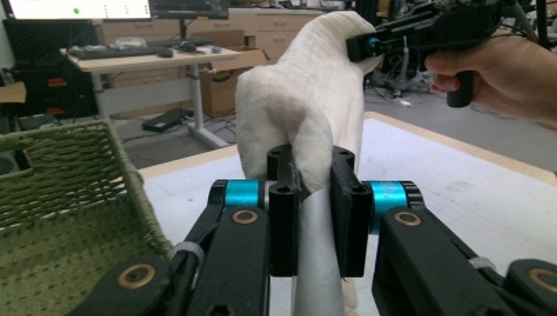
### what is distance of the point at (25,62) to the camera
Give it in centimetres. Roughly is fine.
224

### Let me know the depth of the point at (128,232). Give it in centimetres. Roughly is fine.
35

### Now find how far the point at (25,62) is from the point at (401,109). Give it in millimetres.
3173

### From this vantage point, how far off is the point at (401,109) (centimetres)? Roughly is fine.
285

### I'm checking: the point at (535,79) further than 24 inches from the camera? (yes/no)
no

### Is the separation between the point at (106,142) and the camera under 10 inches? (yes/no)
no

